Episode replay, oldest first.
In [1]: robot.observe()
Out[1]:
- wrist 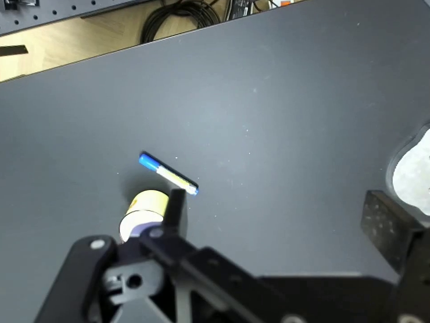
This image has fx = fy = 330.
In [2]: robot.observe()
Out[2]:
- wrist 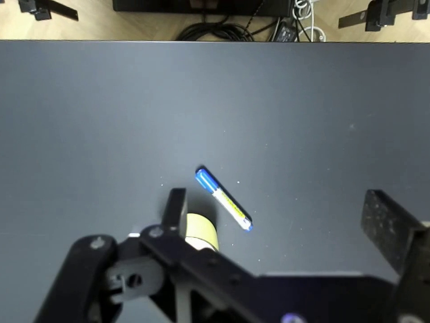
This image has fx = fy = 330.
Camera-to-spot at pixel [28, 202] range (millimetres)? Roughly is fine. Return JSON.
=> {"value_mm": 525}
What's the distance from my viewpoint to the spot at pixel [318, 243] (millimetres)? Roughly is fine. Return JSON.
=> {"value_mm": 571}
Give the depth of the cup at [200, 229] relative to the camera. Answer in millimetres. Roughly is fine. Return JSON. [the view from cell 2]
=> {"value_mm": 491}
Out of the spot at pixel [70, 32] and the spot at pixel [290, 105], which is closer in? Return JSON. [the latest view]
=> {"value": "spot at pixel [290, 105]"}
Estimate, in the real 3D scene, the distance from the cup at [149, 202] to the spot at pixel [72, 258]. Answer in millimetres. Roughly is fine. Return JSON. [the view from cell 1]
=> {"value_mm": 521}
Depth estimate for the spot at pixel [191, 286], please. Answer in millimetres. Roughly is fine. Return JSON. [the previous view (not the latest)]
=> {"value_mm": 89}
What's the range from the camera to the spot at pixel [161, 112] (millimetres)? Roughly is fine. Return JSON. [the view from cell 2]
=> {"value_mm": 488}
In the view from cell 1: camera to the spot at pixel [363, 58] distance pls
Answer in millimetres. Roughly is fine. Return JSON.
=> {"value_mm": 561}
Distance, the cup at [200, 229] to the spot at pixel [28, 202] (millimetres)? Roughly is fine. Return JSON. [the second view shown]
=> {"value_mm": 281}
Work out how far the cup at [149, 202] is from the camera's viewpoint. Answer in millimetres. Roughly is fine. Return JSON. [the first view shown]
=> {"value_mm": 612}
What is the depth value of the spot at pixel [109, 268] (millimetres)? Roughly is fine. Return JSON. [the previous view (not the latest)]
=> {"value_mm": 101}
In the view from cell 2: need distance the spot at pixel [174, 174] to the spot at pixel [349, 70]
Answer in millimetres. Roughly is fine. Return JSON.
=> {"value_mm": 305}
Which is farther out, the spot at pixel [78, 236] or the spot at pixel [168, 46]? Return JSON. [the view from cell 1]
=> {"value": "spot at pixel [78, 236]"}
